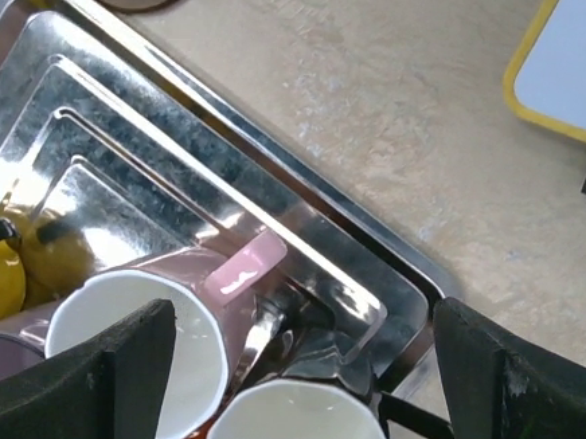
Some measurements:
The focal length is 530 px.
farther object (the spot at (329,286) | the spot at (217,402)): The spot at (329,286)
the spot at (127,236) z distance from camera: 34.3 centimeters
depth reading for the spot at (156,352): 13.1 centimeters
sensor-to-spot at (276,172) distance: 32.3 centimeters
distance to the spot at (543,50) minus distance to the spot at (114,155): -8.2 centimeters
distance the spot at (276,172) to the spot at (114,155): 10.4 centimeters
